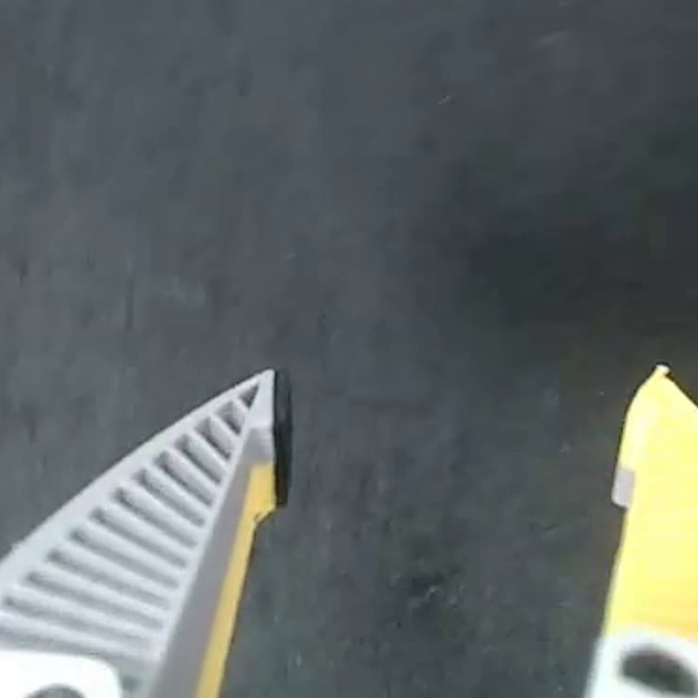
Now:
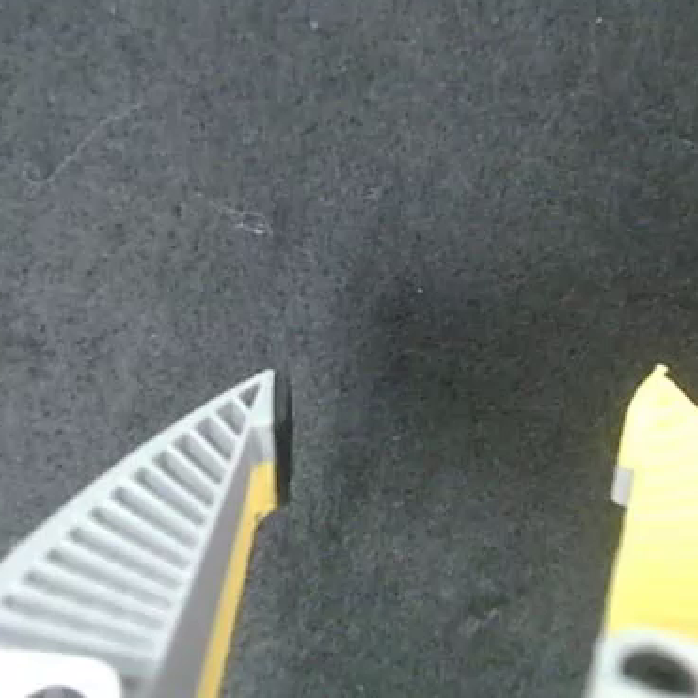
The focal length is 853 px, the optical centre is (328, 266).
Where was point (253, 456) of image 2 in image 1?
on the gripper
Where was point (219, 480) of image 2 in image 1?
on the gripper
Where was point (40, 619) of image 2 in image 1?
on the gripper
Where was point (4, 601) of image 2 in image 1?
on the gripper
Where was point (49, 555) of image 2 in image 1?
on the gripper
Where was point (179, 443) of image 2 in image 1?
on the gripper
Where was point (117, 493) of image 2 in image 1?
on the gripper
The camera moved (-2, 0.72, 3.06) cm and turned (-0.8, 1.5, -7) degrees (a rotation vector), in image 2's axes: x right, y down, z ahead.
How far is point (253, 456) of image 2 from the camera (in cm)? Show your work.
Same point in image 1: it moves with the camera, so can't triangulate
Depth ≈ 11.1 cm
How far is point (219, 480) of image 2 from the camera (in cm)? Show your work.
Same point in image 1: it moves with the camera, so can't triangulate
Depth ≈ 10.5 cm
